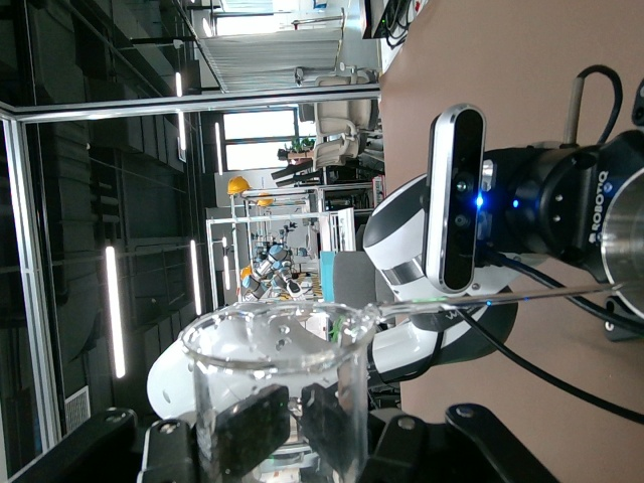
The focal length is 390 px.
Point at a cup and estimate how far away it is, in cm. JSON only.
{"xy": [280, 389], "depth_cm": 9.8}
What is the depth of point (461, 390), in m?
0.792
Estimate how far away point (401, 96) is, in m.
1.028
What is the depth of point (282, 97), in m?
1.229
